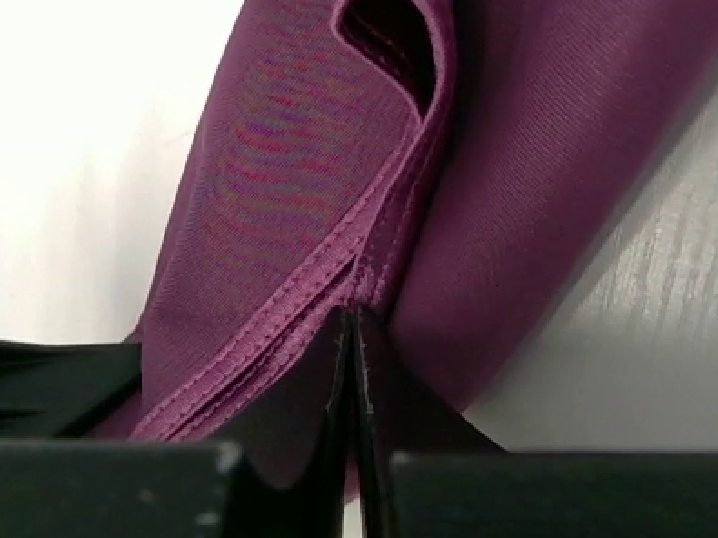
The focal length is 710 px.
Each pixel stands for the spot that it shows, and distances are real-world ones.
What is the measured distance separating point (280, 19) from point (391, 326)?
0.228 ft

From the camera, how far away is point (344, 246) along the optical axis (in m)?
0.14

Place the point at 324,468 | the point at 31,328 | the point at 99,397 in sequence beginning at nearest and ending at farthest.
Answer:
the point at 324,468 < the point at 99,397 < the point at 31,328

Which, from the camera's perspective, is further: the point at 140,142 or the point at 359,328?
the point at 140,142

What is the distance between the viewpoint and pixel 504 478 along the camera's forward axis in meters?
0.04

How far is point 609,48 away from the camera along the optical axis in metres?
0.10

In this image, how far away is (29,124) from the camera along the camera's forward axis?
32.5 cm

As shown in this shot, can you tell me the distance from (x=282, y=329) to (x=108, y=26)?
0.539 feet

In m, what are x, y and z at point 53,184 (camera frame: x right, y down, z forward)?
(-0.130, -0.035, 0.305)

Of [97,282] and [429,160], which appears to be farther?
[97,282]

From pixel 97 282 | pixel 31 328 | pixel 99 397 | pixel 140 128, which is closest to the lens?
pixel 99 397

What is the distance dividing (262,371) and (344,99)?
62mm

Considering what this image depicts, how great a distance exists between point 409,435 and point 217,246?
95mm

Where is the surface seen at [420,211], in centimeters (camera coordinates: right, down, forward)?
(1.1, -1.0, 13.3)

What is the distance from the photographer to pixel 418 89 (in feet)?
0.42

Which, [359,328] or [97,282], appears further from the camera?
[97,282]

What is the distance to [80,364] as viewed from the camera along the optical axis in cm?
20.2

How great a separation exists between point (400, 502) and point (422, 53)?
107 mm

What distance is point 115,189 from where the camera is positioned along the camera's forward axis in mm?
261

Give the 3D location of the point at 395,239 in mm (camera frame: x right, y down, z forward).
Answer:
(7, -5, 135)

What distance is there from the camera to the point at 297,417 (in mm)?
93

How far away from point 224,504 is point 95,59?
10.45 inches

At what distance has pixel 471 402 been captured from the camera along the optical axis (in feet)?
0.47
